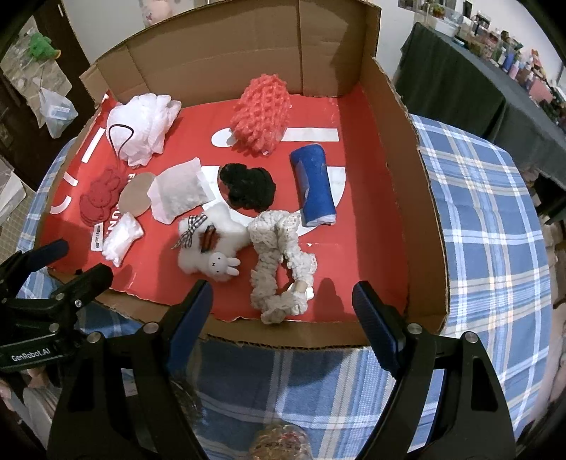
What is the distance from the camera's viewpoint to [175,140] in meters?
0.226

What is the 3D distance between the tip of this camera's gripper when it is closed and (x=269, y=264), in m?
0.020

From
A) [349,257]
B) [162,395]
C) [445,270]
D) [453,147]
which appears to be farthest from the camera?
[453,147]

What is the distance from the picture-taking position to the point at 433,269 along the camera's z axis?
0.086 meters

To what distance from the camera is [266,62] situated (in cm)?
20.0

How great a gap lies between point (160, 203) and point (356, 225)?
0.168 meters

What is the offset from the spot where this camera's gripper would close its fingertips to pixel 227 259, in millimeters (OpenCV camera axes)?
(-39, -13, 19)

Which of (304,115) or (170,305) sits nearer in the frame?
(170,305)

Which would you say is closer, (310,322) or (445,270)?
(445,270)

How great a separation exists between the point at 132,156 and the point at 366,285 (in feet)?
0.847

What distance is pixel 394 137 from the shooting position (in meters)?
0.133

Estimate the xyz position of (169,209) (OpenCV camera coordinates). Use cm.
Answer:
(-9.7, -1.4, 17.2)

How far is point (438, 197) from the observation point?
0.172m

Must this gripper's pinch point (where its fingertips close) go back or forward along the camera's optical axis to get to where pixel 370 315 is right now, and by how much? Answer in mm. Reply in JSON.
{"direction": "back", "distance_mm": 44}

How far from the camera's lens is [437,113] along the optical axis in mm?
581

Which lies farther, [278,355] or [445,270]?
[278,355]

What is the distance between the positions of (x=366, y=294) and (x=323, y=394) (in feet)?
0.299

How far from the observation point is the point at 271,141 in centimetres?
18.9

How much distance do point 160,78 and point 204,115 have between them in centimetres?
8.8

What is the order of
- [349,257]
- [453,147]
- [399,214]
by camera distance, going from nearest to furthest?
[399,214], [349,257], [453,147]

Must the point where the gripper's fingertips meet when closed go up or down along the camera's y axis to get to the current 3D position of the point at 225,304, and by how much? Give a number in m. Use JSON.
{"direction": "down", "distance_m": 0.020}

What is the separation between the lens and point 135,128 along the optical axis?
0.176 m

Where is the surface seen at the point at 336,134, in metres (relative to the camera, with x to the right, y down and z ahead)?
(0.058, -0.096, 0.211)

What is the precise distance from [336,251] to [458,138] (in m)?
0.249

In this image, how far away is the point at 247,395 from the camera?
12.0 centimetres

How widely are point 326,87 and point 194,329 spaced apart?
27.2 centimetres

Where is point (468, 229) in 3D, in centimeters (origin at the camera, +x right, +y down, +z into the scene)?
(18.3, 0.4, 15.6)
